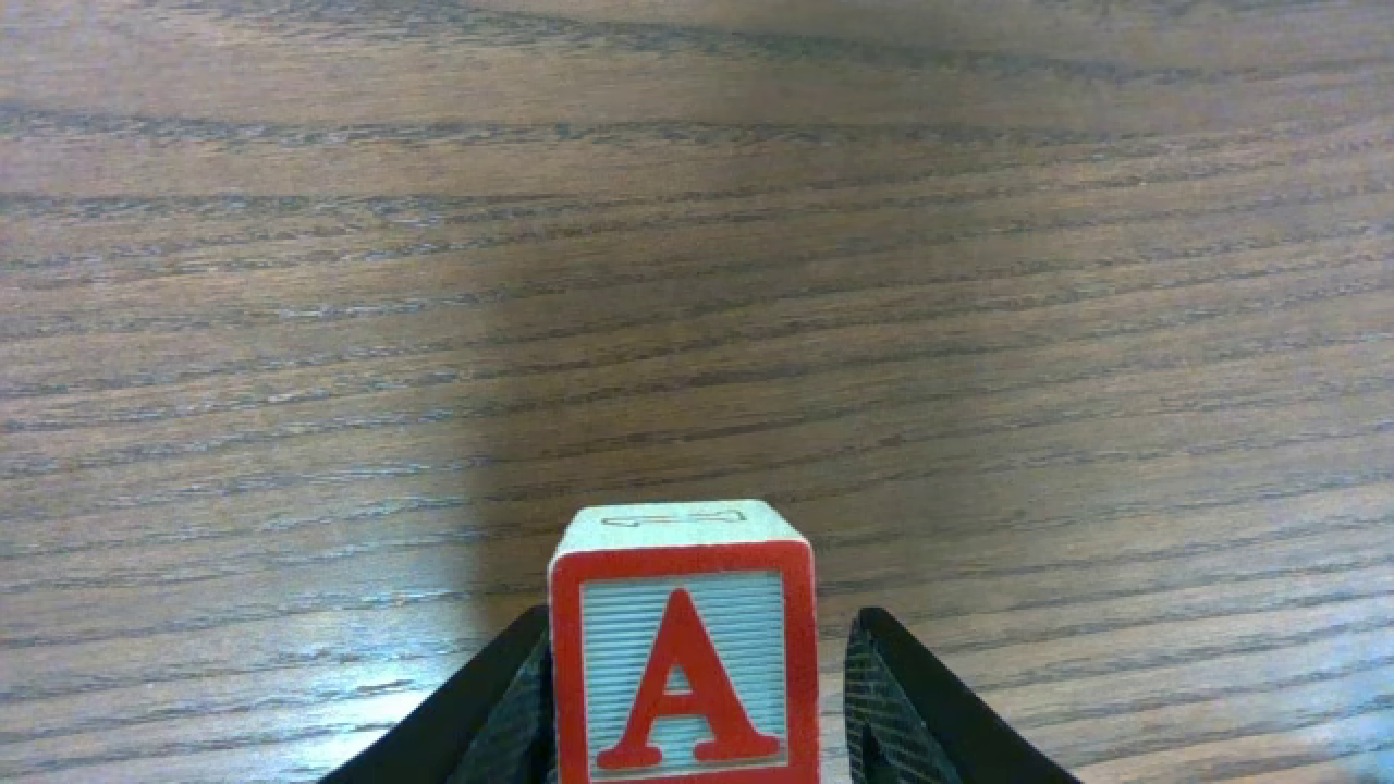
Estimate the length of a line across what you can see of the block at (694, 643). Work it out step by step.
Actual span ≈ 2.9 cm
Endpoints: (555, 646), (816, 641)
Span in pixels = √((816 − 555)² + (646 − 641)²) = 261 px
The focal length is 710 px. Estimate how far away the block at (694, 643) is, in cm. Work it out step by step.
Distance = focal length × actual span ÷ span in pixels = 710 × 2.9 ÷ 261 = 7.9 cm
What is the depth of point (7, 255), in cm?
10.0
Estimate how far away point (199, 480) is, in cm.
10.2
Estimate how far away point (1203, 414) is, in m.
0.116
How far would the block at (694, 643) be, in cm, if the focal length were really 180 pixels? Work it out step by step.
Distance = focal length × actual span ÷ span in pixels = 180 × 2.9 ÷ 261 = 2.0 cm
